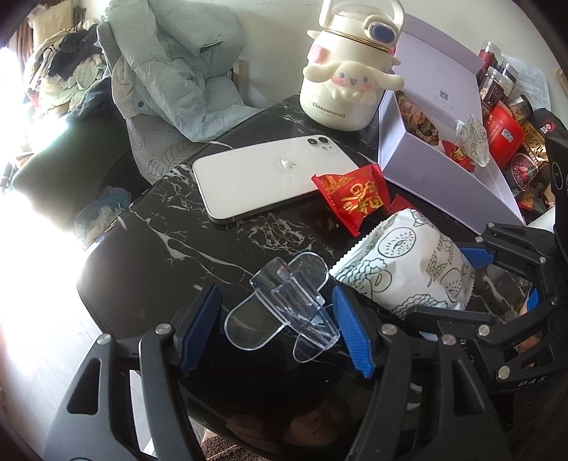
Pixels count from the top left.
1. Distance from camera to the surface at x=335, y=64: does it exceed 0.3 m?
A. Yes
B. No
B
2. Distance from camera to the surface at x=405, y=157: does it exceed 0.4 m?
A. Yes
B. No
B
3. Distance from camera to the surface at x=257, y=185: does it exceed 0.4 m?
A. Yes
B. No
B
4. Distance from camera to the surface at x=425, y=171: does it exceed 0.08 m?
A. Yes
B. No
A
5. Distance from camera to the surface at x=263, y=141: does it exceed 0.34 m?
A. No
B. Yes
A
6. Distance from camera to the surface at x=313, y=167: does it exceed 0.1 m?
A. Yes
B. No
A
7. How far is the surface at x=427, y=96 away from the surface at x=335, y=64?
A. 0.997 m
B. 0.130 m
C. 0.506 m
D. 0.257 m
D
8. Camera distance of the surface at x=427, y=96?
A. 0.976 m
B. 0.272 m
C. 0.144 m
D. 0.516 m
B
